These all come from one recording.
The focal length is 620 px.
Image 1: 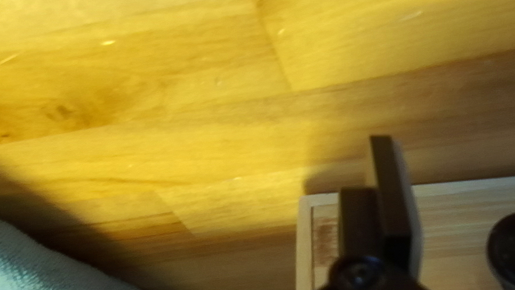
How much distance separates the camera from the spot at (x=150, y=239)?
30.2 centimeters

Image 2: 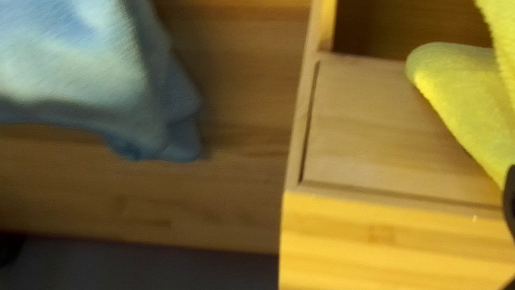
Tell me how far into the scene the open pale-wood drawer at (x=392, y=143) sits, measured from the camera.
27.3 centimeters

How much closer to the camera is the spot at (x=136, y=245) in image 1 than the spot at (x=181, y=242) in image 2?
40.3 centimeters

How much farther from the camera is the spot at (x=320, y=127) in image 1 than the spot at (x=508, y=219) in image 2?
8.8 centimeters

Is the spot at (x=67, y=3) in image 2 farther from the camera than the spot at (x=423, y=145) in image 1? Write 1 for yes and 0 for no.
1

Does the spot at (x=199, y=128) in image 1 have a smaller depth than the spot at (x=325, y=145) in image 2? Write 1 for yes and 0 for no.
1

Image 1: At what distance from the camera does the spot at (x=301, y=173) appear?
25.2 centimeters

